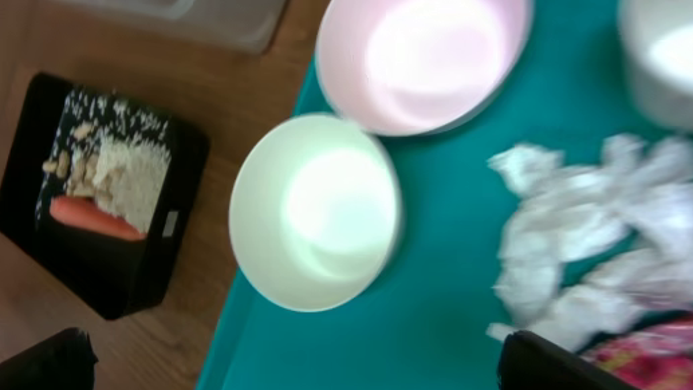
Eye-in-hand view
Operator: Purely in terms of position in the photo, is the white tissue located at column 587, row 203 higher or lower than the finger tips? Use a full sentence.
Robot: The white tissue located at column 587, row 203 is higher in the photo.
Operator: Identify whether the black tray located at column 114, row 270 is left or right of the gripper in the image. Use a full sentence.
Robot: From the hand's current position, the black tray located at column 114, row 270 is to the left.
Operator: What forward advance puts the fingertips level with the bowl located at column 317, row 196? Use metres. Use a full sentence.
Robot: In the gripper's forward direction, the gap from the tips to the bowl located at column 317, row 196 measures 0.208 metres.
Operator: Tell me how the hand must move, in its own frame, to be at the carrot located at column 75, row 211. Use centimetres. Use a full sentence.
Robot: In the end effector's own frame, reaching the carrot located at column 75, row 211 takes a move of 22.5 centimetres to the left, 12.6 centimetres down and 31.7 centimetres forward.
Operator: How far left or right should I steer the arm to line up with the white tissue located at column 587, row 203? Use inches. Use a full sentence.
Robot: To line the gripper up with the white tissue located at column 587, row 203, it needs to move 5.4 inches to the right.
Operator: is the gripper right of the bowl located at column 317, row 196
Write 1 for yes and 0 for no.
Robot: 0
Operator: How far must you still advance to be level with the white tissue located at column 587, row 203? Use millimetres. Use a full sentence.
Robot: The forward distance from the fingertips along the gripper's pointing direction to the white tissue located at column 587, row 203 is 113 millimetres.
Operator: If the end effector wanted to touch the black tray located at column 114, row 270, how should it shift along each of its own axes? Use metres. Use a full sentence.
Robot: The hand-frame displacement from the fingertips to the black tray located at column 114, row 270 is 0.182 metres to the left, 0.175 metres down and 0.286 metres forward.
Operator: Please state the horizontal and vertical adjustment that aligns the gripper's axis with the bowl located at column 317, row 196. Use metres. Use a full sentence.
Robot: The alignment correction needed for the bowl located at column 317, row 196 in the tool frame is 0.013 metres to the right and 0.058 metres down.
